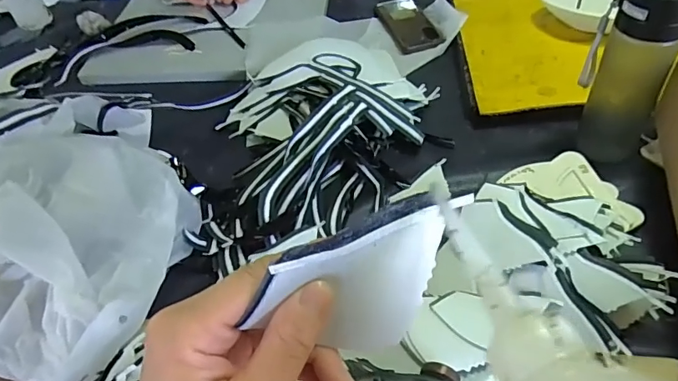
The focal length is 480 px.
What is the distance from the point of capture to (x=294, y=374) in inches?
7.35

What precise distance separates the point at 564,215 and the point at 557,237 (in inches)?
1.00

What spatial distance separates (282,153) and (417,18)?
1.315ft

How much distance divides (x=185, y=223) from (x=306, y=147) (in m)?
0.176

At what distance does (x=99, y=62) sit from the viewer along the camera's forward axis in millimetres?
825

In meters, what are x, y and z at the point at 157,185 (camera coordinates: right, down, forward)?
(-0.186, -0.005, 0.490)

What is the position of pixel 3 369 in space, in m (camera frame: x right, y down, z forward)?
(-0.271, 0.145, 0.391)

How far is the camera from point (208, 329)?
186mm

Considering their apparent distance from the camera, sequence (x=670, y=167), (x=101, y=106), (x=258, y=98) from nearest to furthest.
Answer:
(x=670, y=167) < (x=101, y=106) < (x=258, y=98)

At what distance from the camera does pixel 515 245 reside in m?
0.441

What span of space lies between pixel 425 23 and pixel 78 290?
67.3 centimetres

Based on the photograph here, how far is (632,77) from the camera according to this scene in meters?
0.513

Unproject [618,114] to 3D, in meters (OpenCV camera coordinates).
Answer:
(0.316, -0.086, 0.539)

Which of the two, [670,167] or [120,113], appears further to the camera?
[120,113]

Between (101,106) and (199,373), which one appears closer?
(199,373)

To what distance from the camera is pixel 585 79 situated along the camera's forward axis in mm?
549

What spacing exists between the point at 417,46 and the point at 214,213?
1.453 feet

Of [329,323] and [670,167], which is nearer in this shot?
[329,323]

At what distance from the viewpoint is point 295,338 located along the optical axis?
0.187 metres

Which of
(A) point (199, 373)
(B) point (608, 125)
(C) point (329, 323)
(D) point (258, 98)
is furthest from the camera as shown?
(D) point (258, 98)

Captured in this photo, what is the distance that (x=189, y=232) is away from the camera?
0.526 m

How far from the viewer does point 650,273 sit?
0.422m

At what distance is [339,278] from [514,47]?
2.142 ft
